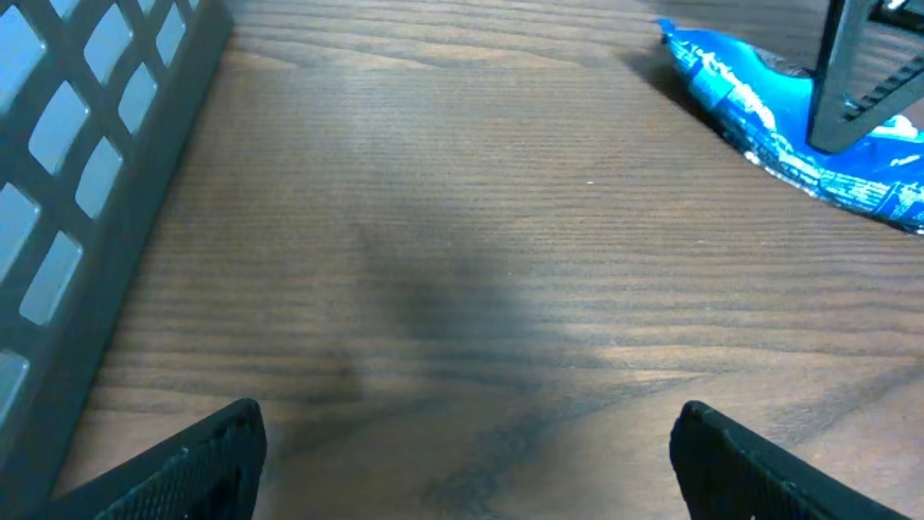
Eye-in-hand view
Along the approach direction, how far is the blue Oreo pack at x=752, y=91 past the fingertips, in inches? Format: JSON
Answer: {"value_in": 7.3}
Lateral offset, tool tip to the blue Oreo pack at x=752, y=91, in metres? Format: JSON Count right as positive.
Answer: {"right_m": 0.149}
